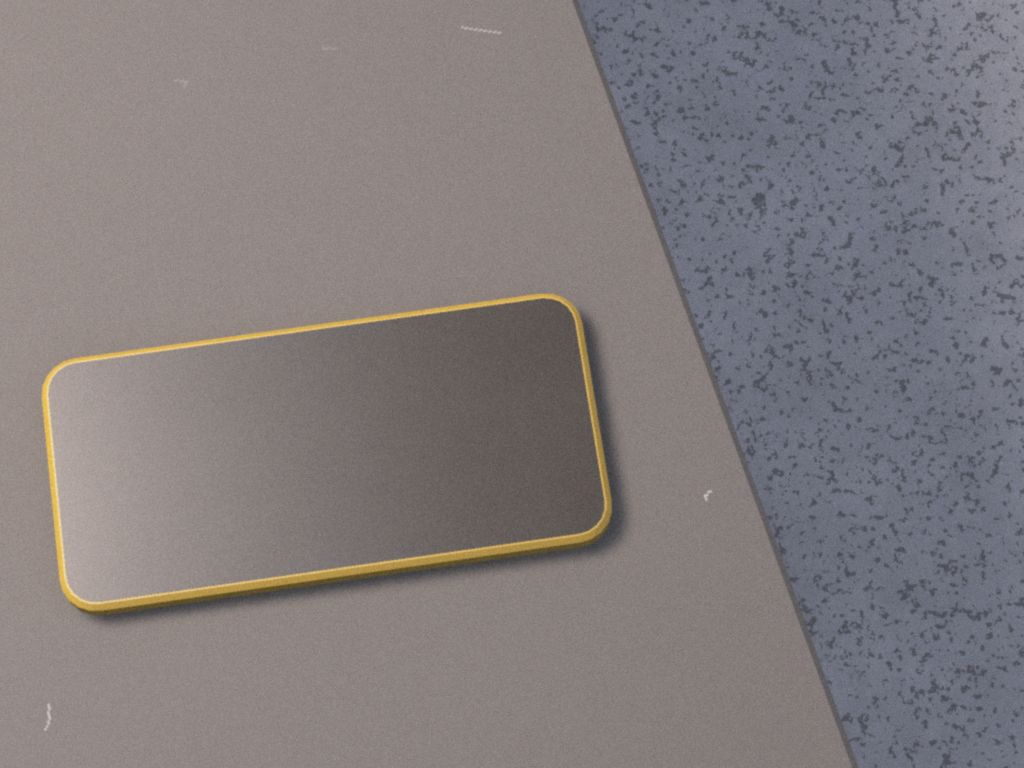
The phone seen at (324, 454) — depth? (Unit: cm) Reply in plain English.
Maybe 79.8 cm.
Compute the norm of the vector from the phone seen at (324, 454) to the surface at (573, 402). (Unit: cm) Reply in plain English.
roughly 7.1 cm
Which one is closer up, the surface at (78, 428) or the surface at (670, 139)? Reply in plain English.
The surface at (78, 428) is nearer.
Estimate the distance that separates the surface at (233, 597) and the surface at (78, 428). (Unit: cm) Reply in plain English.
It comes to 6.4 cm.
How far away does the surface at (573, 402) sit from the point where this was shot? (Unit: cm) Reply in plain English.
Depth: 80.2 cm.
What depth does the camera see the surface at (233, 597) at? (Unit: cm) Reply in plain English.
It's 79.3 cm away.
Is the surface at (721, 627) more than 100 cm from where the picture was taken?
Nope
